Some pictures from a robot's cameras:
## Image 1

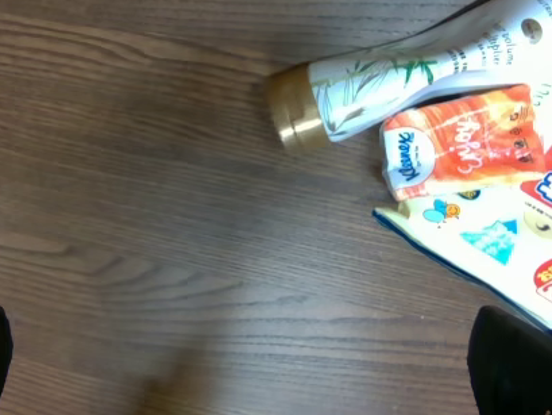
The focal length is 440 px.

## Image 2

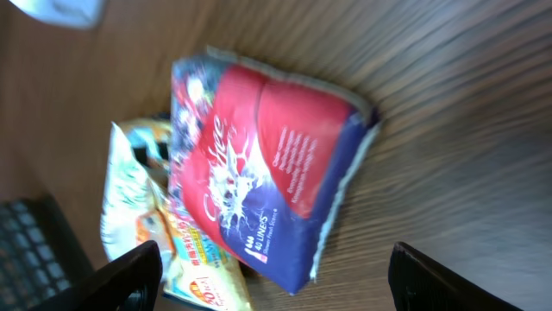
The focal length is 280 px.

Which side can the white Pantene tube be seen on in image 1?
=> Right.
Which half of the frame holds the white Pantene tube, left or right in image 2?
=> Left.
